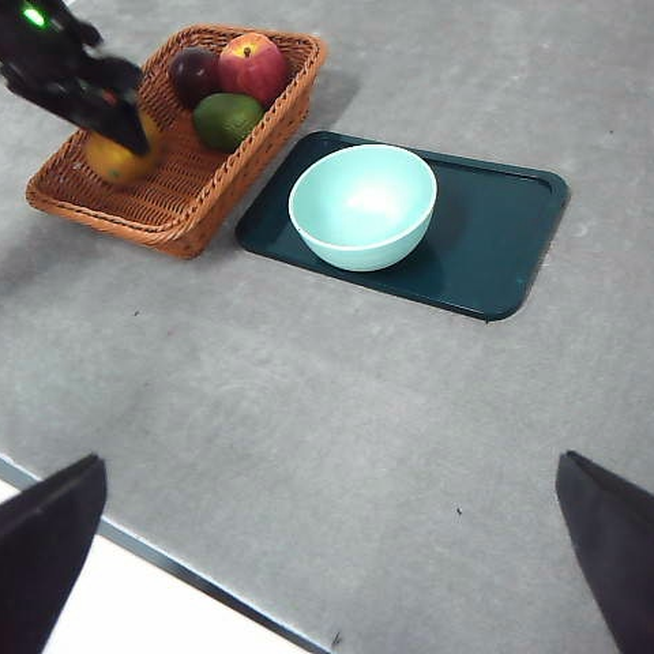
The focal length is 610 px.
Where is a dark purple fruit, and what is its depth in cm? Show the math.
Position in the image: (191, 67)
Opposite edges: (174, 87), (217, 58)
Size in the image = √((217 − 174)² + (87 − 58)²) = 52 px
Real size ≈ 5.5 cm
Distance = focal length × real size ÷ size in the image = 610 × 5.5 ÷ 52 = 64.5 cm
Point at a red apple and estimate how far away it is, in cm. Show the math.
Position in the image: (252, 67)
Opposite edges: (221, 53), (286, 80)
Size in the image = √((286 − 221)² + (80 − 53)²) = 70 px
Real size ≈ 6.9 cm
Distance = focal length × real size ÷ size in the image = 610 × 6.9 ÷ 70 = 60.1 cm
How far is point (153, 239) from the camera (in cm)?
50.7
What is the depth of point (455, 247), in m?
0.518
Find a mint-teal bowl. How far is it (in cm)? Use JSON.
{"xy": [361, 205], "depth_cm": 54.4}
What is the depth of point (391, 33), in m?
0.721
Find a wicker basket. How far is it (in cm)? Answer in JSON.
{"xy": [161, 205], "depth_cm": 60.7}
